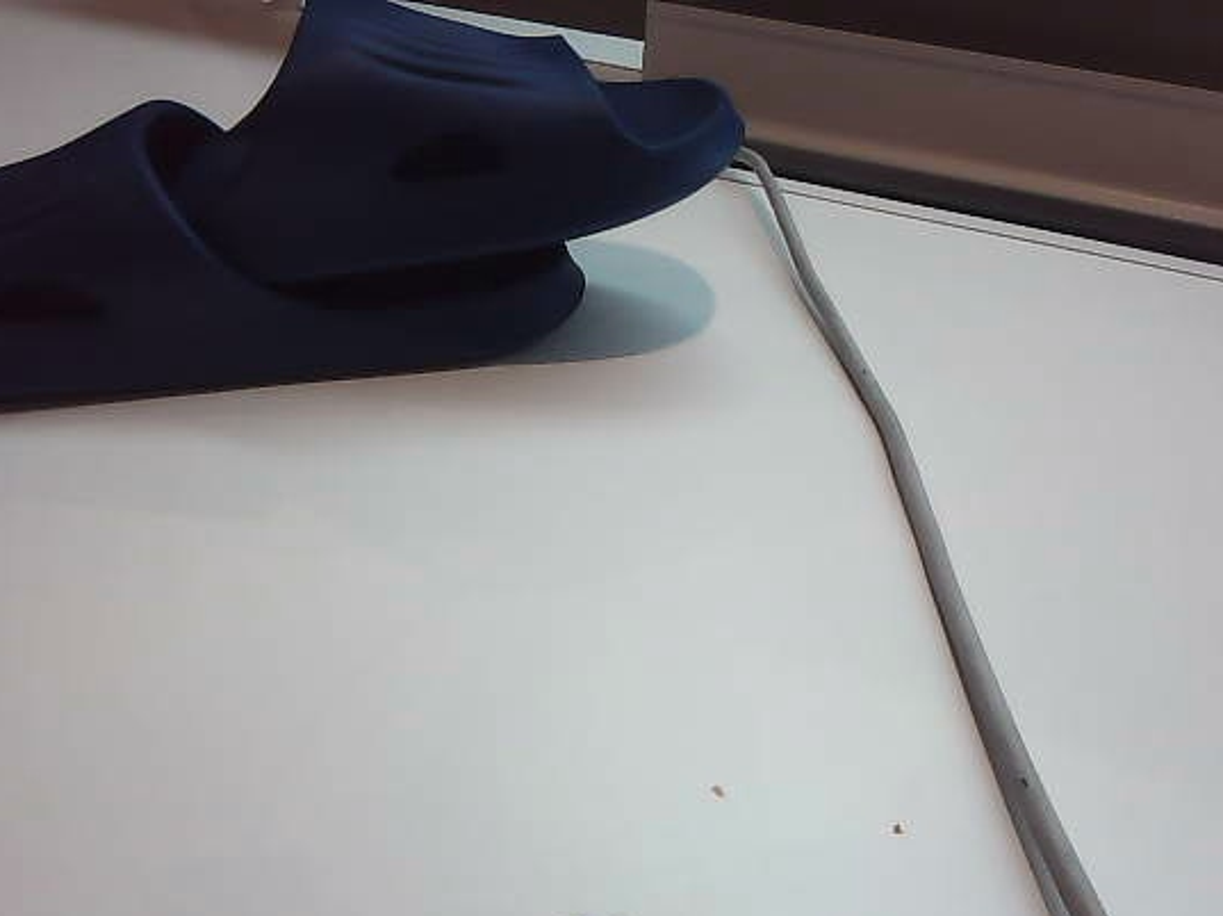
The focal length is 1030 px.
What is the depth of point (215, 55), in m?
0.673
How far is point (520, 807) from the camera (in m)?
0.236
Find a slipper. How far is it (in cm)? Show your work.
Position in the image: (413, 137)
Edge pixels: (198, 155), (713, 85)
Span in the image = √((713 - 198)² + (155 - 85)²) = 520 px
Actual span ≈ 17.9 cm
Distance = focal length · actual span / span in the image = 1030 · 17.9 / 520 = 35.5 cm
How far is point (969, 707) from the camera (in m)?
0.268
